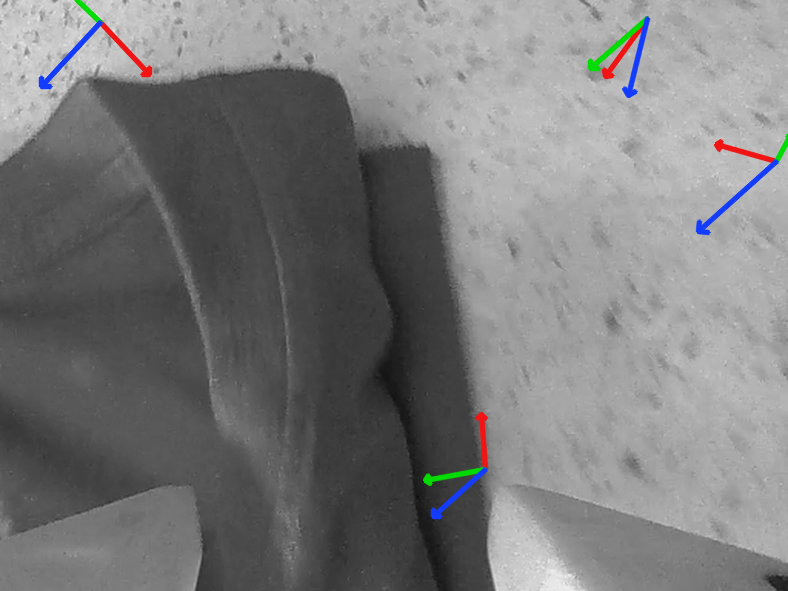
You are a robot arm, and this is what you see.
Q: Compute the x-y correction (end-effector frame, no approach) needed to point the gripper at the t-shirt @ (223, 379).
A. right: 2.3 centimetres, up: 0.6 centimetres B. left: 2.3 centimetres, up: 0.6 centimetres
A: B
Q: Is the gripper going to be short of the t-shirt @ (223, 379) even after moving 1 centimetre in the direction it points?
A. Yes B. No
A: A
